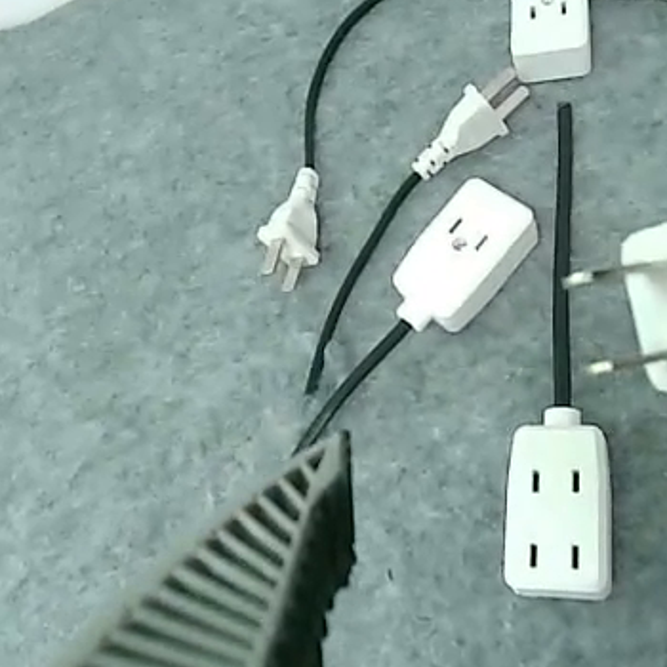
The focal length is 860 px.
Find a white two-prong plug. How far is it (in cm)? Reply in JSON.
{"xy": [290, 231], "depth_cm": 32.2}
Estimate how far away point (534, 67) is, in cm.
33.6
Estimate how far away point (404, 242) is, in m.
0.329
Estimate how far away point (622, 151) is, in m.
0.321
